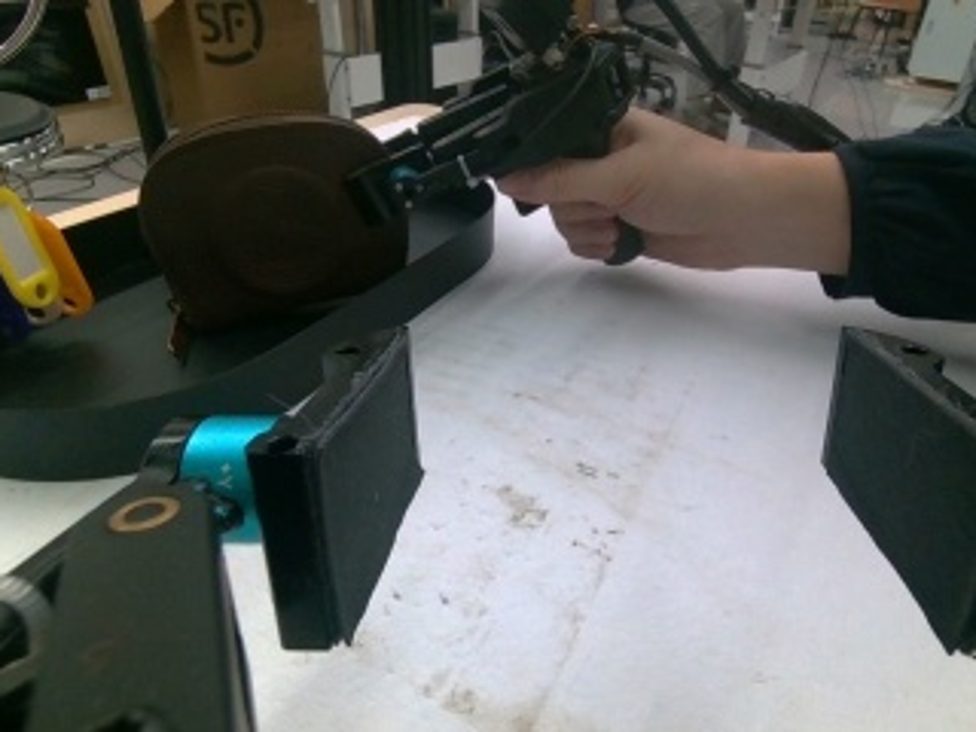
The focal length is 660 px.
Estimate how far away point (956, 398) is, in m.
0.08
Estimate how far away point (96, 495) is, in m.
0.22
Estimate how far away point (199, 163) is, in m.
0.27
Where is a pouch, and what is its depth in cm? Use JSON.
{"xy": [269, 221], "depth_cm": 28.4}
